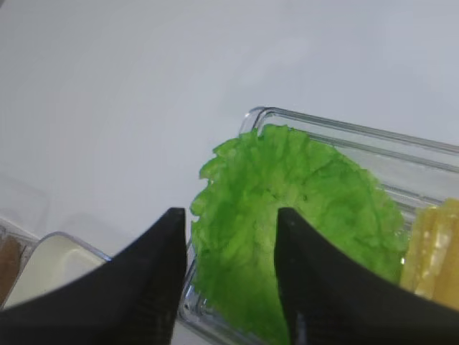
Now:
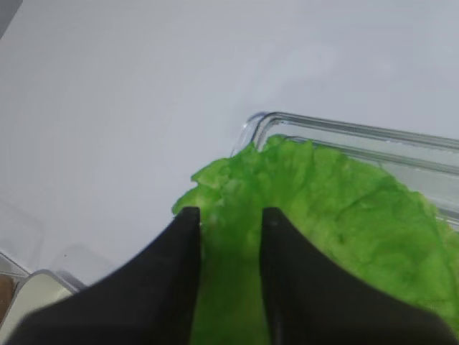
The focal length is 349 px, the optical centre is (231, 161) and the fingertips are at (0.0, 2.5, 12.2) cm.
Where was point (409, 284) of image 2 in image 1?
[351, 226]
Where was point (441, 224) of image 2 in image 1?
[380, 192]
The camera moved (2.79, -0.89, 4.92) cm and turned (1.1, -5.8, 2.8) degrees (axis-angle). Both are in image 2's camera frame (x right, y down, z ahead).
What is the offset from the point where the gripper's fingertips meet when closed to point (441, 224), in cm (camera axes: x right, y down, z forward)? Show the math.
In image 1: (380, 192)
Lens distortion: small
Without the rotation = (380, 192) rotated by (-1.1, 5.8, -2.8) degrees = (426, 192)
Parallax in y = 192 - 224 = -32 px
Pixels from centre = 192 - 161 = 31 px
Depth = (focal length * move down - pixels from centre * move ahead) / parallax = (349 * (-0.89) - 31 * 4.92) / (-32) = (-310.61 - 152.52) / (-32) = -463.13 / (-32) = 14.5 cm
Right of the camera = (x - centre x) * depth / focal length = (441 - 231) * 14.5 / 349 = 8.7 cm
Down from the camera = (y - centre y) * depth / focal length = (224 - 161) * 14.5 / 349 = 2.6 cm
Offset = (right, down, depth) - fingertips = (8.7, 2.6, 14.5) - (0.0, 2.5, 12.2) = (8.7, 0.1, 2.3) cm
Is that point where the fingertips would close? no
